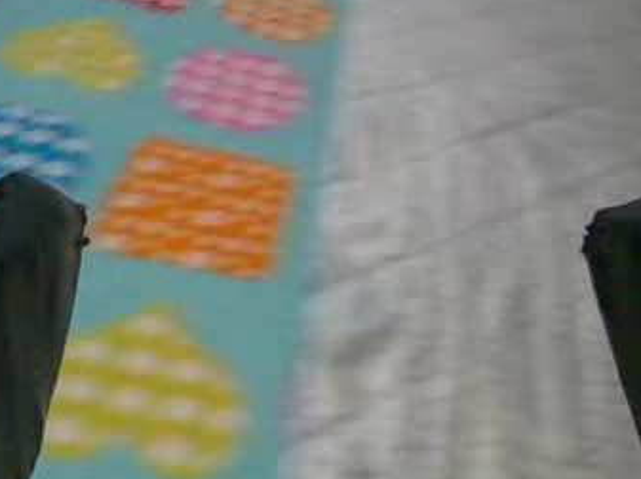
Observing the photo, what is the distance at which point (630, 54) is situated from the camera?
0.952 meters

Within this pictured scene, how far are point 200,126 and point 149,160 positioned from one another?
67 mm

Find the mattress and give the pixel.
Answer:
(581, 211)

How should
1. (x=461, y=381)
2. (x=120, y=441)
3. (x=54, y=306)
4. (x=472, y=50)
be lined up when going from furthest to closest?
(x=472, y=50) > (x=461, y=381) > (x=120, y=441) > (x=54, y=306)

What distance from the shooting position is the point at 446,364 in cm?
53.6

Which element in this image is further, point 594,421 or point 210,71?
point 210,71

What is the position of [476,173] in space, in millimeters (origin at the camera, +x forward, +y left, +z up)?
(704, -139, 59)

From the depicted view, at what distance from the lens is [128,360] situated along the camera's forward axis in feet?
1.573

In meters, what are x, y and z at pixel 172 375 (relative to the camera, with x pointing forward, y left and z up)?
(0.479, 0.091, -0.083)

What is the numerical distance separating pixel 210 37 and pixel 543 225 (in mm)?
370

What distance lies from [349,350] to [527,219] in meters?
0.233

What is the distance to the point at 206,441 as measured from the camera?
0.452 m

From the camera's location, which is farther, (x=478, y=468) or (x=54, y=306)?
(x=478, y=468)

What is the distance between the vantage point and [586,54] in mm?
926

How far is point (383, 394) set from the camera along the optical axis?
0.508 m

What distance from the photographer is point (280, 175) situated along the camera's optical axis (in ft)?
2.108

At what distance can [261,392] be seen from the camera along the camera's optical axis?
48.4 cm
